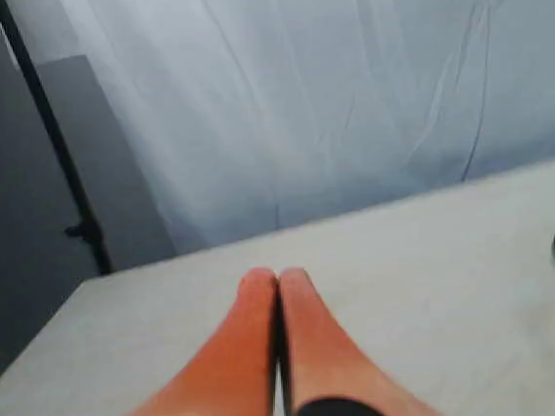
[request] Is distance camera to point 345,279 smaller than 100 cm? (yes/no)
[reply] Yes.
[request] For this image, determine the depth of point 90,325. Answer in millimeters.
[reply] 629 mm, roughly.
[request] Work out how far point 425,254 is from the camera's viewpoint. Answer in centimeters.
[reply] I'd say 55 cm.
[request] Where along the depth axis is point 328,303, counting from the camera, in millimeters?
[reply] 517 mm from the camera.
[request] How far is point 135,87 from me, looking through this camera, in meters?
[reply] It's roughly 0.71 m from the lens.
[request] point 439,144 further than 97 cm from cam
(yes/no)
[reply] No.
